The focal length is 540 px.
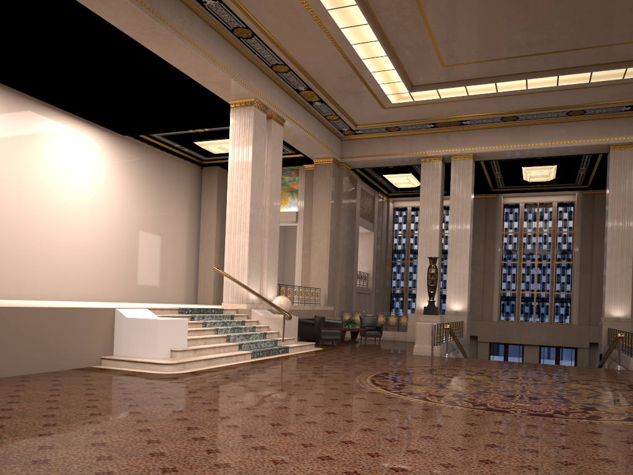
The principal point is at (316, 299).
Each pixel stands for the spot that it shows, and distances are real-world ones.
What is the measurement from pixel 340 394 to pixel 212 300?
578 inches

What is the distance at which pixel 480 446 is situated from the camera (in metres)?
4.68

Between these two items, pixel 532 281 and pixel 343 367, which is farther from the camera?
pixel 532 281

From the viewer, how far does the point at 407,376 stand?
30.5 ft

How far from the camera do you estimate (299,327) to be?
53.5ft

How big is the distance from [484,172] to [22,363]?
17849 mm

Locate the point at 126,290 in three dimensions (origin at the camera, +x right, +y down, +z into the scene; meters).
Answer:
(-6.25, -0.32, 17.92)

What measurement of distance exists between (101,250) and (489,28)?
40.6 ft

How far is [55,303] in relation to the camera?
10785 mm

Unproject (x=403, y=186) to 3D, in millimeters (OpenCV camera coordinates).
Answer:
(3728, -4838, 23210)

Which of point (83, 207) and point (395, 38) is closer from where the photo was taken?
point (395, 38)

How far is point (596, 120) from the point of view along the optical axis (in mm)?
16630

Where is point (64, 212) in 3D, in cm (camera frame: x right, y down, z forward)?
(-717, -249, 1551)

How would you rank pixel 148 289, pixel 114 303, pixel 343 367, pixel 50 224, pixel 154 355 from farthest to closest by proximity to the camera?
1. pixel 148 289
2. pixel 50 224
3. pixel 114 303
4. pixel 343 367
5. pixel 154 355

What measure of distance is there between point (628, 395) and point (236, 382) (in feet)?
18.9

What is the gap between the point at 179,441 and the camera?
4.45m

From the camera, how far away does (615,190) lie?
16554 mm

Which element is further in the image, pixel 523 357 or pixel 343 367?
pixel 523 357

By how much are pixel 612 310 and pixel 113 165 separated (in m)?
16.1

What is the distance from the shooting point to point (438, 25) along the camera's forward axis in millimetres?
12057

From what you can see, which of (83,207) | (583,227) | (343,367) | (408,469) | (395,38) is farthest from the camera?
(583,227)

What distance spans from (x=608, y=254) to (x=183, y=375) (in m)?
13.9

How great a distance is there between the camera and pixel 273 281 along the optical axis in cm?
1533
